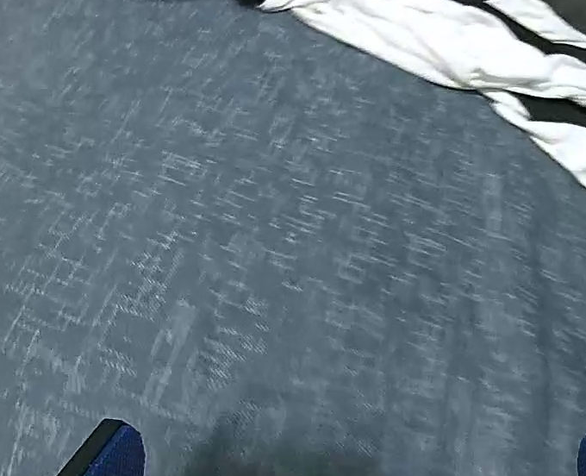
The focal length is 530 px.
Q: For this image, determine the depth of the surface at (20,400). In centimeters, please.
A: 18.6
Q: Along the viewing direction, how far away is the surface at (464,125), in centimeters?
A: 33.1
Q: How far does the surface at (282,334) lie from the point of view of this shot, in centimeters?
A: 22.7
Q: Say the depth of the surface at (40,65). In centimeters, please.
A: 28.4
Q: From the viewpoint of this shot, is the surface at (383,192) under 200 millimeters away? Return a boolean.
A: false
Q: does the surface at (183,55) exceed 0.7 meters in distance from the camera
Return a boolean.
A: false
